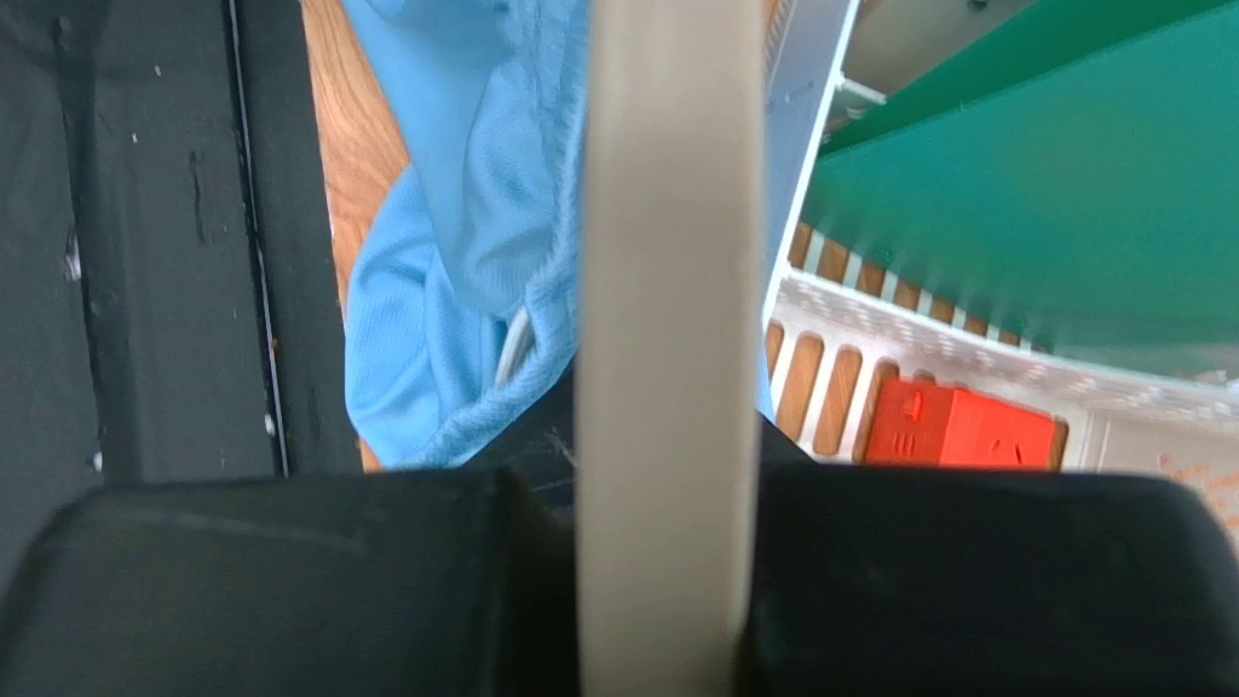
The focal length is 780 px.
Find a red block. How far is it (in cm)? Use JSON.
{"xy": [951, 425], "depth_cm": 35.1}
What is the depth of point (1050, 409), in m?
0.44
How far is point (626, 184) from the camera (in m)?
0.05
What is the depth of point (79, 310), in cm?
30.3
